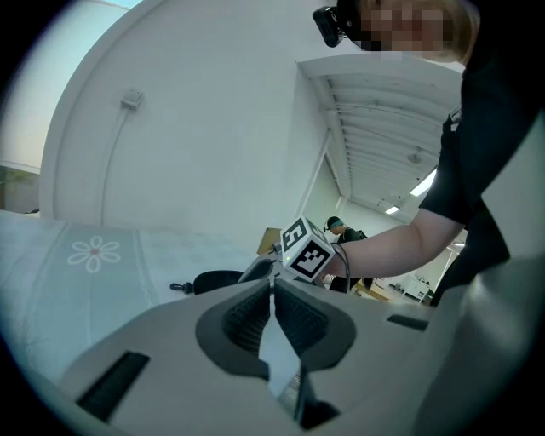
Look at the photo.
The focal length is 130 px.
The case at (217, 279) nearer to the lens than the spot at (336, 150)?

yep

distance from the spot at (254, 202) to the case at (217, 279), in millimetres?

~831 millimetres

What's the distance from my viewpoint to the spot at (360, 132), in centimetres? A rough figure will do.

~160 centimetres

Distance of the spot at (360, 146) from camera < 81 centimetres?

nope

